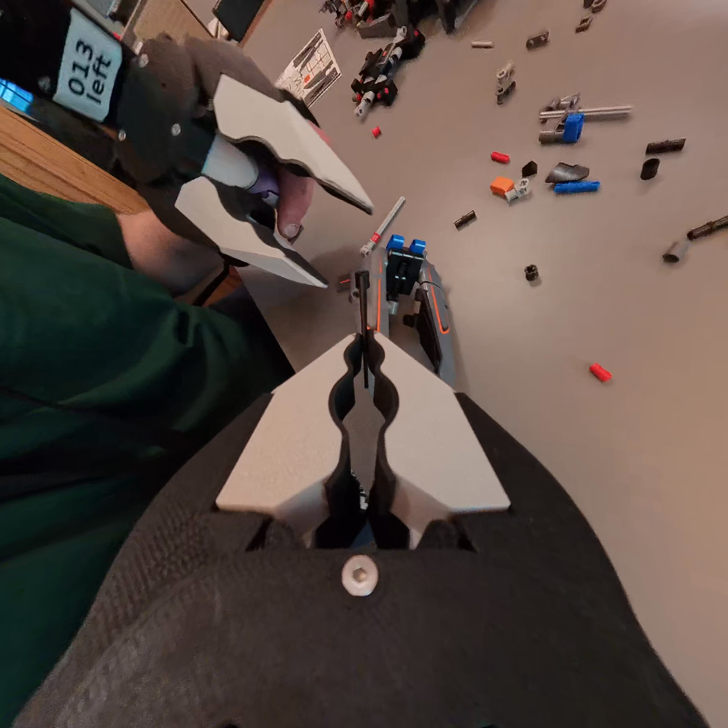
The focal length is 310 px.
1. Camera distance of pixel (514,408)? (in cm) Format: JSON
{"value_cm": 18.4}
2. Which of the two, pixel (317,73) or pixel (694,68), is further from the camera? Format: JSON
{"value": "pixel (317,73)"}
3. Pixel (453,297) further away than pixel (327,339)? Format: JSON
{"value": false}
